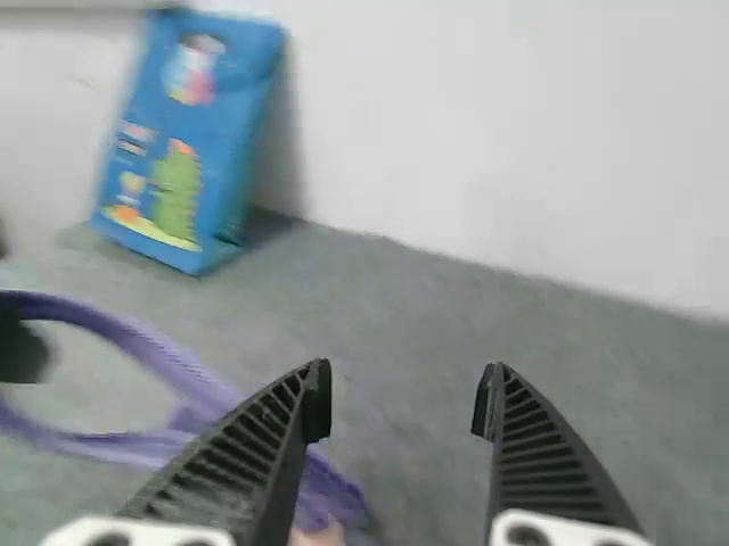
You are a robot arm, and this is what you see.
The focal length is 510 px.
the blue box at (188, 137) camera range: 52cm
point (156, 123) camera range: 54cm
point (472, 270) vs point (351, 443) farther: Point (472, 270)
